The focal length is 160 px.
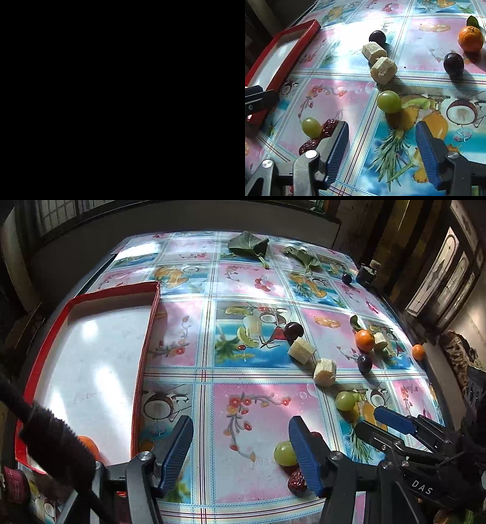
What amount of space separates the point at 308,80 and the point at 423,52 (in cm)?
19.8

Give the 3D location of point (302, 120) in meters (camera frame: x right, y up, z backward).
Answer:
(-0.094, -0.035, -0.215)

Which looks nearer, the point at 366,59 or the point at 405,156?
the point at 405,156

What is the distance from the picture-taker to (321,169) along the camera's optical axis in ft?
0.247

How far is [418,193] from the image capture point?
4.44 inches

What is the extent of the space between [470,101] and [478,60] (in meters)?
0.064

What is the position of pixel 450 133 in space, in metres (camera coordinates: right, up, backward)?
(0.081, -0.036, -0.131)

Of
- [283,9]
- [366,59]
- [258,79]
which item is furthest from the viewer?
[283,9]

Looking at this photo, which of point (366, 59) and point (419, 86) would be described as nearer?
point (419, 86)

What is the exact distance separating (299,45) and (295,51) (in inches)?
0.64

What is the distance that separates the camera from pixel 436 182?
0.216 feet

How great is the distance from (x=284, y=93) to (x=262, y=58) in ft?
0.809

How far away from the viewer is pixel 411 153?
0.450ft

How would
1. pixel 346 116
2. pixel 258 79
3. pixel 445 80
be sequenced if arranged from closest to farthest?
pixel 445 80, pixel 346 116, pixel 258 79

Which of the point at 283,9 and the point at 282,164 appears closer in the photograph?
the point at 282,164

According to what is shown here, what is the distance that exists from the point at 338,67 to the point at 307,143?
0.136m

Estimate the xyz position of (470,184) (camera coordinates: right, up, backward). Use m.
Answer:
(0.045, -0.040, -0.050)

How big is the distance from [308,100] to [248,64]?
5.762 feet

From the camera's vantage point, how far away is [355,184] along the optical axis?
0.139 meters

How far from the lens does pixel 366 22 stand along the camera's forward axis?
30.3 centimetres

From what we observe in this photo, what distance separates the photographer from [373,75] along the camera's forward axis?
18.3cm

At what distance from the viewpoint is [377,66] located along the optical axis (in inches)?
7.12

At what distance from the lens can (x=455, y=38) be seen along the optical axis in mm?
191
